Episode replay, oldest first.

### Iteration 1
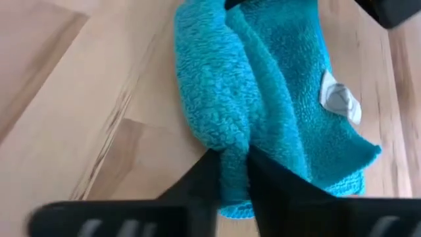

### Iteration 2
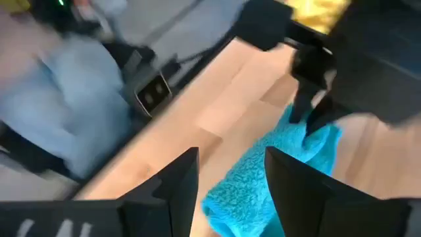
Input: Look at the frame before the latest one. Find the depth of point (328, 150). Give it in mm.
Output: 126 millimeters
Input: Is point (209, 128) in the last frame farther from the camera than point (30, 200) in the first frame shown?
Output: yes
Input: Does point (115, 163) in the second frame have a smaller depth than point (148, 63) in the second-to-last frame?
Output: no
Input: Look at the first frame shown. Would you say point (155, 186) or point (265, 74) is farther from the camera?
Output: point (265, 74)
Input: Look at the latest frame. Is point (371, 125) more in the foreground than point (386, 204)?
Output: no
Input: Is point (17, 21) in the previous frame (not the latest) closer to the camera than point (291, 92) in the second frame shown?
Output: yes
